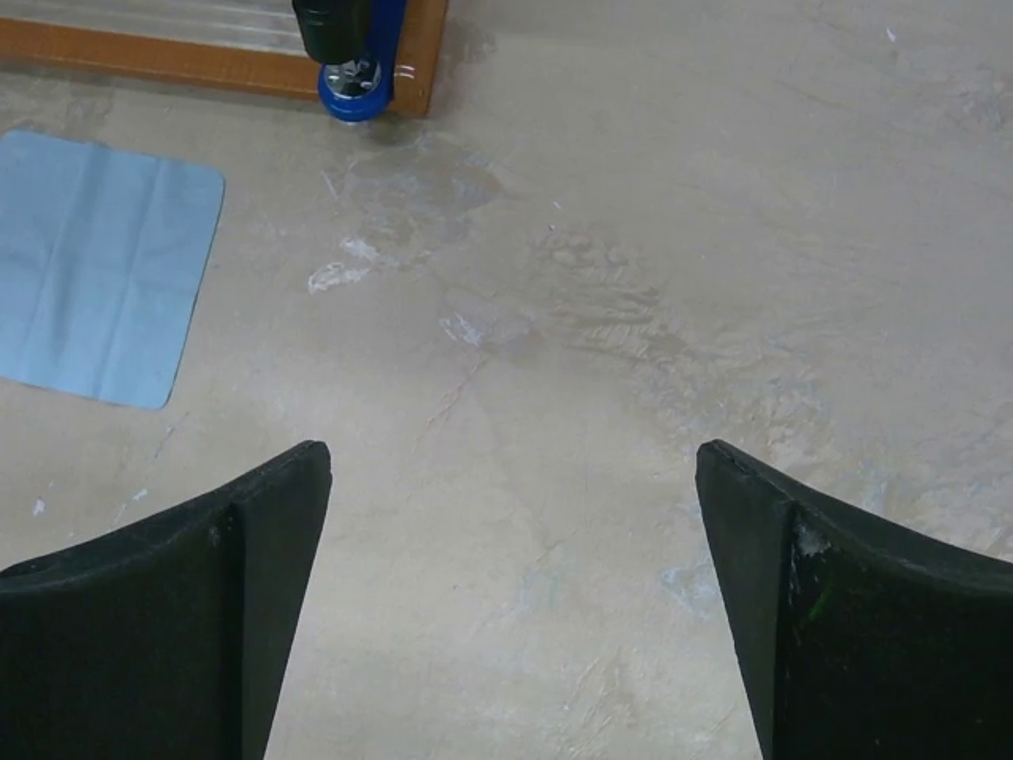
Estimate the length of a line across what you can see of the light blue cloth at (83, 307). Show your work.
Real size ≈ 13.5 cm
Endpoints: (66, 392), (115, 151)
Size in the image = sqrt((115 - 66)^2 + (392 - 151)^2) = 246 px
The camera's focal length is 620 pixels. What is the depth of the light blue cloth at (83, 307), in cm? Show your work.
Depth = focal length * real size / size in the image = 620 * 13.5 / 246 = 34.0 cm
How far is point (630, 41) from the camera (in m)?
0.34
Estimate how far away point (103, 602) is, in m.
0.07
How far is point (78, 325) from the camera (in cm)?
33.2
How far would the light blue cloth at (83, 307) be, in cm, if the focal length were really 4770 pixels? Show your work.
Depth = focal length * real size / size in the image = 4770 * 13.5 / 246 = 261.8 cm
